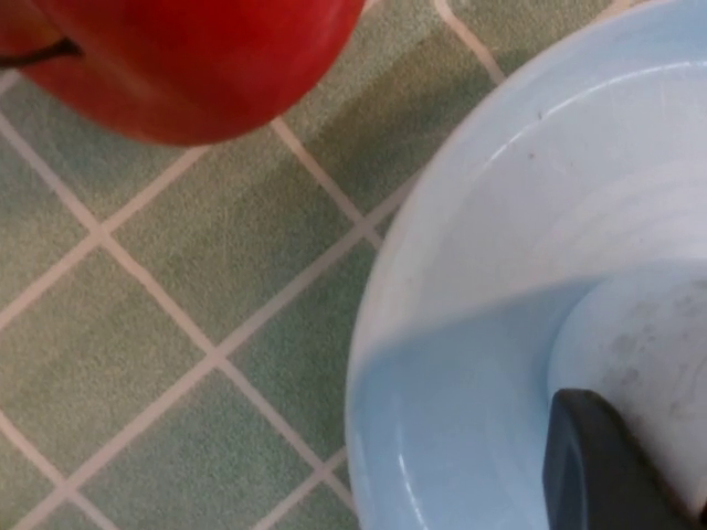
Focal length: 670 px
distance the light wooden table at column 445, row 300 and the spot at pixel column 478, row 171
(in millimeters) I can't find the light wooden table in this picture.
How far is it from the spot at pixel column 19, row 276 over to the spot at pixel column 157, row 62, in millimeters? 77 millimeters
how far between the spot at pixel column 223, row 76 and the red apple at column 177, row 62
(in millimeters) 8 millimeters
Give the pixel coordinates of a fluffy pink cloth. I can't see the fluffy pink cloth here.
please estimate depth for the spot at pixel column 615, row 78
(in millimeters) 158 millimeters
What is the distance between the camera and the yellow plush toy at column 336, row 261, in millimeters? I can't spot any yellow plush toy.
